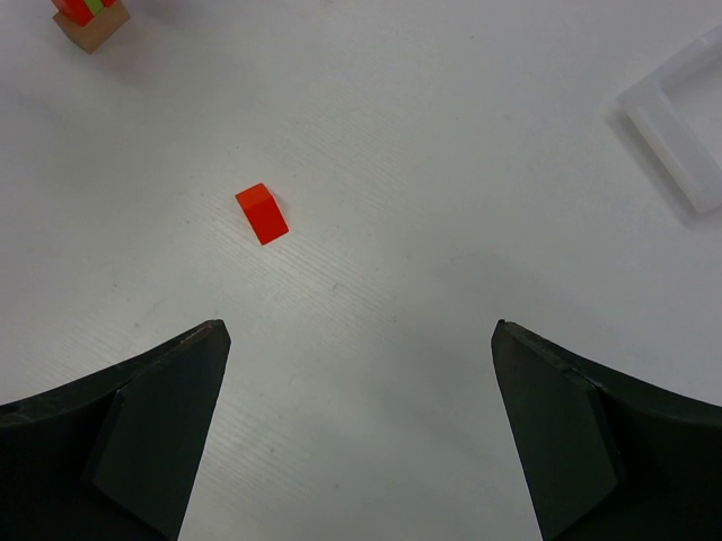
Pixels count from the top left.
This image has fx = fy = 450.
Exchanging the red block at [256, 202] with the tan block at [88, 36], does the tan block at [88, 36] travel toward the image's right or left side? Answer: right
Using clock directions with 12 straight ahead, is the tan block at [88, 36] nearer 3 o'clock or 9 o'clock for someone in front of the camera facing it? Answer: 3 o'clock
